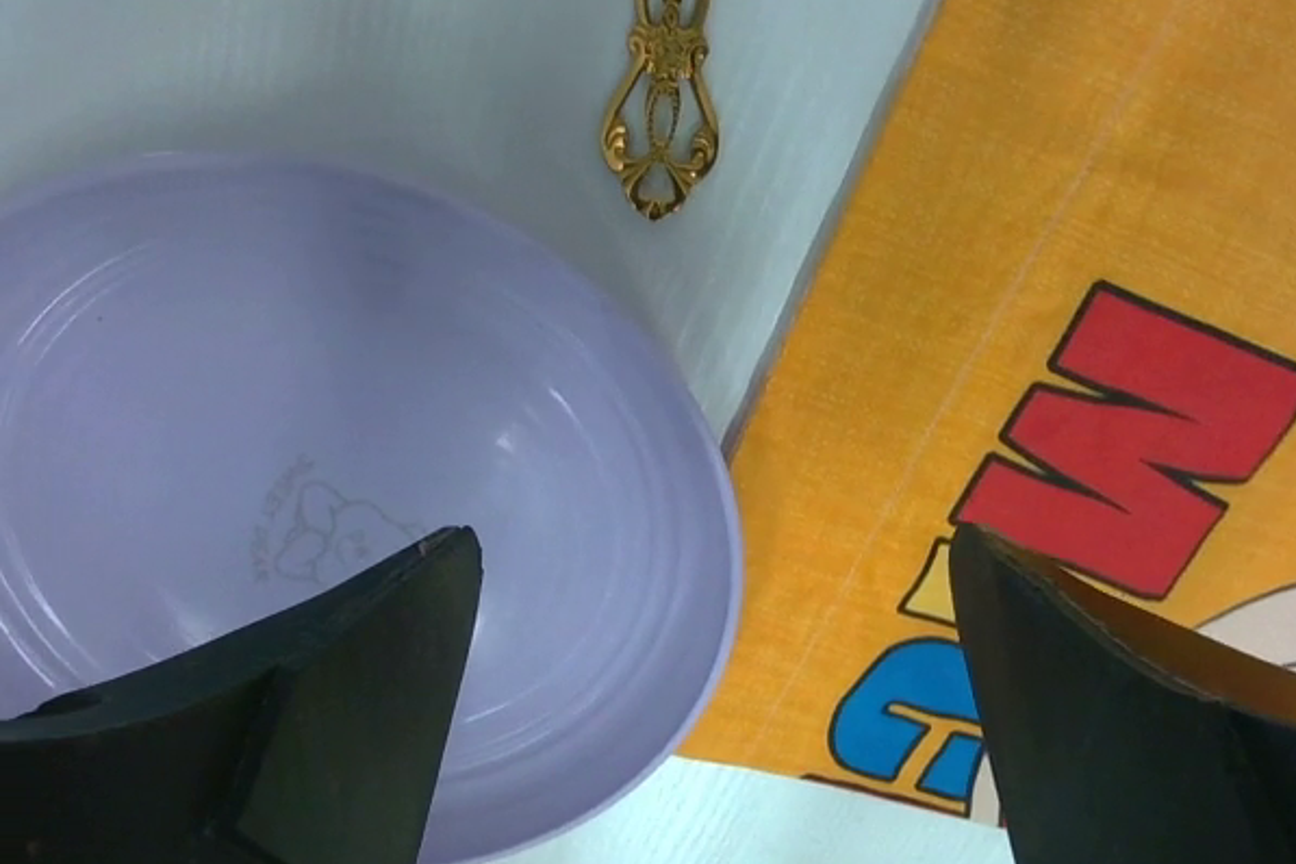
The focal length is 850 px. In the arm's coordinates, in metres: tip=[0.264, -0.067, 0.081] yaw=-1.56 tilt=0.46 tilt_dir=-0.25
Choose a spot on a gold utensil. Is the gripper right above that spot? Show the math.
Gold utensil: pixel (667, 44)
Where the gripper would land: (681, 411)
Offset right in the picture ≈ -0.001 m
Offset up in the picture ≈ 0.081 m
Picture right, in the arm's axes = (cos(yaw), sin(yaw)) = (cos(-1.56), sin(-1.56)) = (0.011, -1.000)
Picture up, in the arm's axes = (-sin(yaw), cos(yaw)) = (1.000, 0.011)
Move = offset right · picture right + offset up · picture up = -0.001 · (0.011, -1.000) + 0.081 · (1.000, 0.011) = (0.081, 0.002) m
New position = tip + move = (0.264, -0.067) + (0.081, 0.002) = (0.345, -0.065) m
Distance to move = √(0.081² + 0.002²) = 0.081 m
Lined up (within 0.02 m)? 0.081 ≥ 0.02, so no
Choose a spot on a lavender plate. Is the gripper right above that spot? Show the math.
Lavender plate: pixel (276, 370)
Where the gripper would land: (681, 411)
Offset right in the picture ≈ -0.095 m
Offset up in the picture ≈ 0.013 m
Picture right, in the arm's axes = (cos(yaw), sin(yaw)) = (cos(-1.56), sin(-1.56)) = (0.011, -1.000)
Picture up, in the arm's axes = (-sin(yaw), cos(yaw)) = (1.000, 0.011)
Move = offset right · picture right + offset up · picture up = -0.095 · (0.011, -1.000) + 0.013 · (1.000, 0.011) = (0.012, 0.095) m
New position = tip + move = (0.264, -0.067) + (0.012, 0.095) = (0.276, 0.028) m
Distance to move = √(0.012² + 0.095²) = 0.096 m
Lined up (within 0.02 m)? 0.096 ≥ 0.02, so no
